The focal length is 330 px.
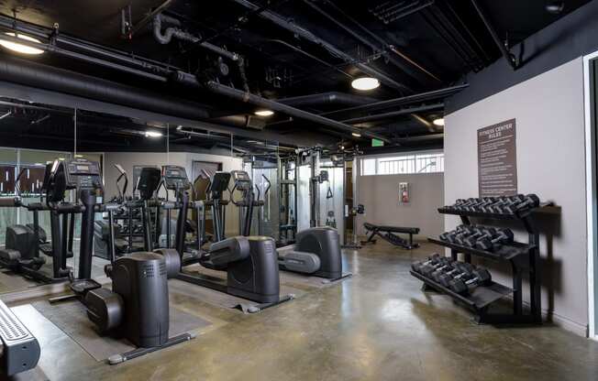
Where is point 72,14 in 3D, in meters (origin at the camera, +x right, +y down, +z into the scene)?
(-2.18, -1.70, 3.18)

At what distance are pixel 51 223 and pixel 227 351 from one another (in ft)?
10.6

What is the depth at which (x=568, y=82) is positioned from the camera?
3.09 m

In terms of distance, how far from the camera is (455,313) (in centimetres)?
354

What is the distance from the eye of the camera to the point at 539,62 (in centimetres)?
345

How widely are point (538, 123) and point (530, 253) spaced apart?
1357 mm

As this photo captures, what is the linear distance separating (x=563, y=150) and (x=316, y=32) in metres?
2.75

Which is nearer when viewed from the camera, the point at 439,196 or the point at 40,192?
the point at 40,192

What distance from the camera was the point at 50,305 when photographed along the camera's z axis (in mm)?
3742

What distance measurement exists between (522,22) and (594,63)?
844mm

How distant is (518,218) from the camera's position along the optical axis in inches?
121

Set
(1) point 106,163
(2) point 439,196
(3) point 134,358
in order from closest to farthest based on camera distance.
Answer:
(3) point 134,358
(1) point 106,163
(2) point 439,196

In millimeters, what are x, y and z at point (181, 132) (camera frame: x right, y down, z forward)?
(-2157, -1066, 6051)

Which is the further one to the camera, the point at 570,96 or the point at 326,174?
the point at 326,174

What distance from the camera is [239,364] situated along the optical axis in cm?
250

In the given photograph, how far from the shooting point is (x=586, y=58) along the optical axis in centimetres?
291

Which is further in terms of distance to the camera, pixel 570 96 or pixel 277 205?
pixel 277 205

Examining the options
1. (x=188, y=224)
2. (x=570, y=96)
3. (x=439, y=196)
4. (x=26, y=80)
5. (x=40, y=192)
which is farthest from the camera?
(x=439, y=196)

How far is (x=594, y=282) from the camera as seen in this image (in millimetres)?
2893

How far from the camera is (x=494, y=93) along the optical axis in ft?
13.6

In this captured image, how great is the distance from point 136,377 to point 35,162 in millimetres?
3934

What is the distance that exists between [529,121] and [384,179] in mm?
6108

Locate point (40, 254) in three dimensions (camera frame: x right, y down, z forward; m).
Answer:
(-4.68, 1.16, 6.00)
